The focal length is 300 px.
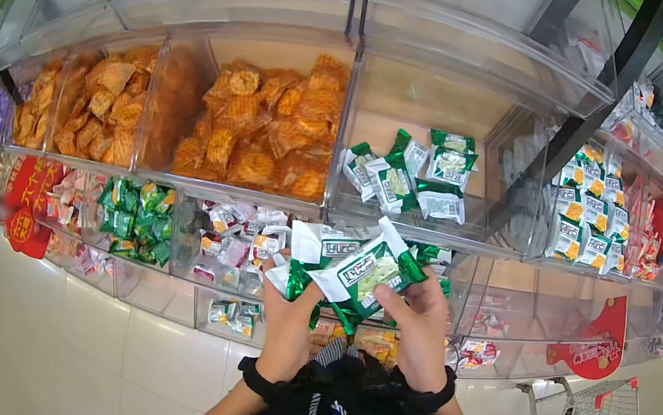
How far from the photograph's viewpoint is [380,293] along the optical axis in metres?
0.265

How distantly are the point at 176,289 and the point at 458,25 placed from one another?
3.344ft

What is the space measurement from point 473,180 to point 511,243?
16.2cm

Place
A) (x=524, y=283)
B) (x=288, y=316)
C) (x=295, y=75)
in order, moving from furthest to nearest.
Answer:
(x=524, y=283)
(x=295, y=75)
(x=288, y=316)

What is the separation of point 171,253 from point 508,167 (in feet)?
2.285

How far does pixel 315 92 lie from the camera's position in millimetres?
477

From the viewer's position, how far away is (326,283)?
26.2cm

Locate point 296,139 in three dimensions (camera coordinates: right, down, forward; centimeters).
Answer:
(-5.6, -11.0, 47.2)

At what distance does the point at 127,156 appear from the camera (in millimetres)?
396

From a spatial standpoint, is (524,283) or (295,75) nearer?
(295,75)

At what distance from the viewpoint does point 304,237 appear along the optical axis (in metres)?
0.276

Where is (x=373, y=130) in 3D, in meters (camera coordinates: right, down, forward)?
(0.080, -0.150, 0.560)

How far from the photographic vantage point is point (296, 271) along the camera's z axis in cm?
28.7

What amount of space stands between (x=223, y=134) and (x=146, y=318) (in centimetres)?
120.8

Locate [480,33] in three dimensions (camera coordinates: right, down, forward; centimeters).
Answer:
(13.1, -15.8, 20.8)

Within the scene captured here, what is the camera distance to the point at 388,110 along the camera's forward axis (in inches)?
22.29

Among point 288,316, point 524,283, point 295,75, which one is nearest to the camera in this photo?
point 288,316

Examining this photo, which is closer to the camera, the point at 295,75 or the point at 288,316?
the point at 288,316

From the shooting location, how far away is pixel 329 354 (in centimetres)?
40.4

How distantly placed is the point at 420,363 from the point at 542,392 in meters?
1.650

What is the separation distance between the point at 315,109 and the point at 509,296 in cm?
78.5

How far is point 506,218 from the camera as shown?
49.4cm
